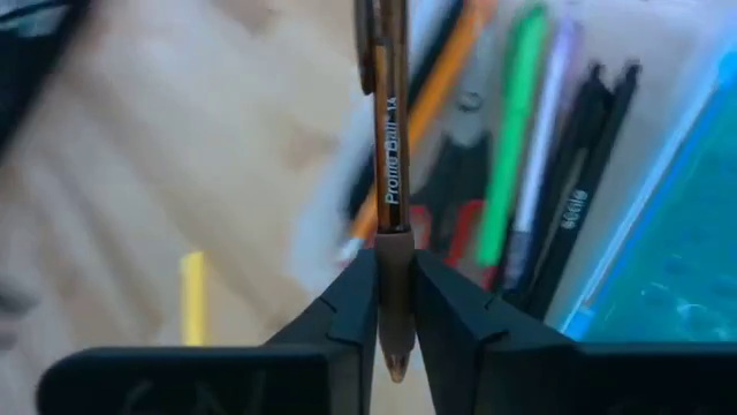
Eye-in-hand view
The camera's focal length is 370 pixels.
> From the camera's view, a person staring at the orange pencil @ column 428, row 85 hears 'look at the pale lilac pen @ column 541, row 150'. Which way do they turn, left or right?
right
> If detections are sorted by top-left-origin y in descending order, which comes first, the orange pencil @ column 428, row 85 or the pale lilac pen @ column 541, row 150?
the pale lilac pen
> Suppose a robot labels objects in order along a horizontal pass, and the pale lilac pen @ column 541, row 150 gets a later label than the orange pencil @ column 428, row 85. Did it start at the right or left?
left
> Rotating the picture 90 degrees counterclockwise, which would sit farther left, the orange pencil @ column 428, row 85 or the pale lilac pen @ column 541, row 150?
the orange pencil
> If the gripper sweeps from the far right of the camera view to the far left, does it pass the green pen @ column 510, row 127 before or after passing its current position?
before
